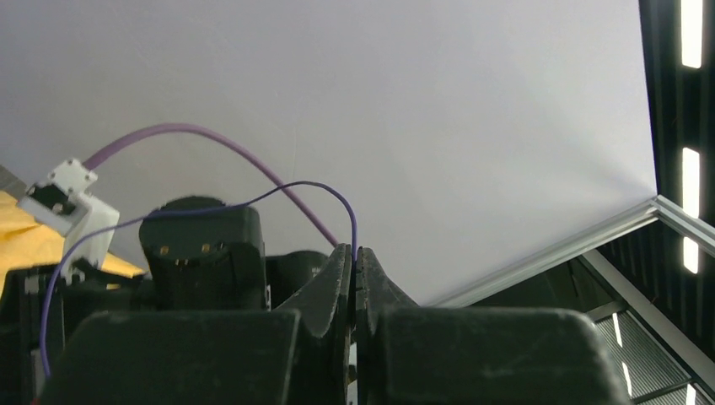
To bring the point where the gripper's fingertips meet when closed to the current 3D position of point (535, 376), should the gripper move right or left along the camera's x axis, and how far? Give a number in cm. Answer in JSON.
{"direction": "right", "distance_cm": 1.7}

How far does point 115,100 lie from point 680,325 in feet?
14.033

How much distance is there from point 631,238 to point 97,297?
13.740ft

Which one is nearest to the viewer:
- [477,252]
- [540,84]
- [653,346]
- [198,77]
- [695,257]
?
[198,77]

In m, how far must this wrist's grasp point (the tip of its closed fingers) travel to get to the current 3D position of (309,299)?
0.063

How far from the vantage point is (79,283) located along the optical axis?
24.2 cm

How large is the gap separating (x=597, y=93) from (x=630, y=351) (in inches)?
147.61

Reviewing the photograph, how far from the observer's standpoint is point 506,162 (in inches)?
26.13

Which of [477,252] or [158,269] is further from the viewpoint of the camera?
[477,252]

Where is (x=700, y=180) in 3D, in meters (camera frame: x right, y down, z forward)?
(2.020, -0.141, 2.122)

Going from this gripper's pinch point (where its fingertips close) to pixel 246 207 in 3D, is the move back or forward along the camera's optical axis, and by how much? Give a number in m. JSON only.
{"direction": "forward", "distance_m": 0.084}

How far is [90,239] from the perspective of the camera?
0.827 ft

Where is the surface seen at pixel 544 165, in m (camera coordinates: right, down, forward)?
(0.350, -0.073, 0.679)

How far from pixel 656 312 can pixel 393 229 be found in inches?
154.00

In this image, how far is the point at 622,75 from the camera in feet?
1.984

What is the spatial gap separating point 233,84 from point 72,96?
0.227 meters

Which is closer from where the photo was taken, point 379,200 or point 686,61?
point 379,200

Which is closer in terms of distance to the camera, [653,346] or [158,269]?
[158,269]

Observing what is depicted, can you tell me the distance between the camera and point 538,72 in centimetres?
58.2

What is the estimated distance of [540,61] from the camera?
57.3 cm

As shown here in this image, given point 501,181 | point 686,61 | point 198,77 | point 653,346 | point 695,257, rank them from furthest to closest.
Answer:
point 653,346, point 695,257, point 686,61, point 501,181, point 198,77

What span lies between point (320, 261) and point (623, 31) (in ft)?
2.006

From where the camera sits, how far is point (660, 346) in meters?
3.202

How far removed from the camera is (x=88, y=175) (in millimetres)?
242

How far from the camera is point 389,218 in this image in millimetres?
697

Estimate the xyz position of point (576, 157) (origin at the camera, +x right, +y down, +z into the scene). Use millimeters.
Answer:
(411, -89, 677)

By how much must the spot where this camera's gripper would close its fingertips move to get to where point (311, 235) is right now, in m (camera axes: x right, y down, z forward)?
(-0.085, 0.041, 0.549)
